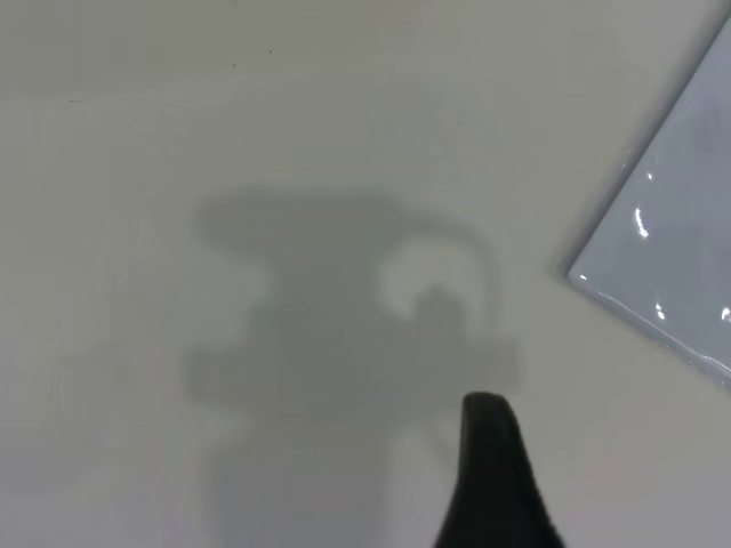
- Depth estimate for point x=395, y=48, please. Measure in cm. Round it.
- 34 centimeters.
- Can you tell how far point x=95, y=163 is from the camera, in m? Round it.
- 0.34 meters.
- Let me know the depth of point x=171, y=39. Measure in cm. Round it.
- 34 centimeters.
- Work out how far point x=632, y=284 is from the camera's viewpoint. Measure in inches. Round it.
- 14 inches.
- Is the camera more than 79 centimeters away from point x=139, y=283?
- No.
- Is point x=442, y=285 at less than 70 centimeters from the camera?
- Yes.
